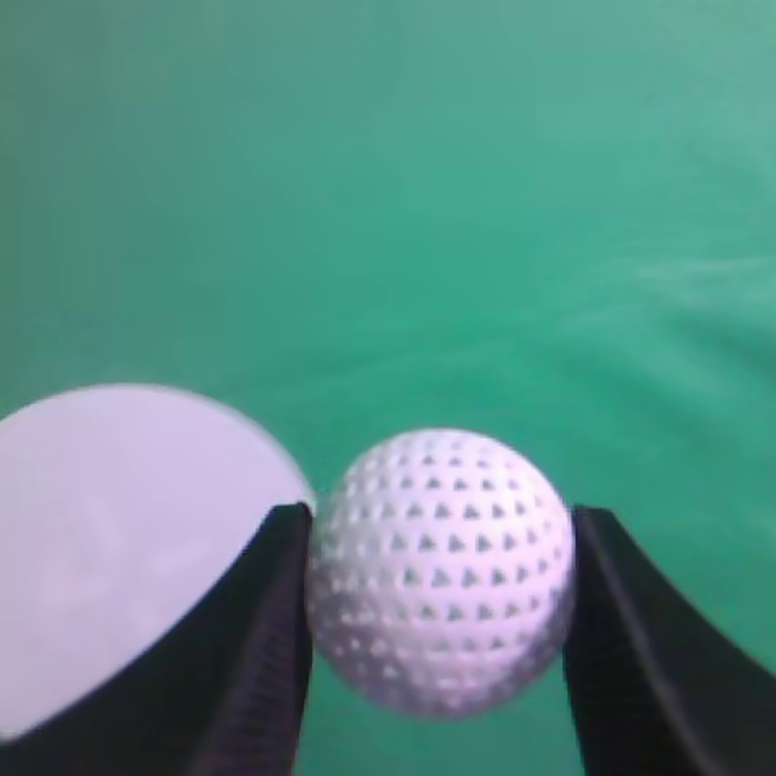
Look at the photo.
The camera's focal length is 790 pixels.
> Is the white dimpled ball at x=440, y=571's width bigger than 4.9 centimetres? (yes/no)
no
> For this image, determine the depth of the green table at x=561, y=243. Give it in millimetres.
268 millimetres
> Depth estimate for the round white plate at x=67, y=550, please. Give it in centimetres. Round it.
25 centimetres
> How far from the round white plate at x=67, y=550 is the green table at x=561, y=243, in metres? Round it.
0.18 metres
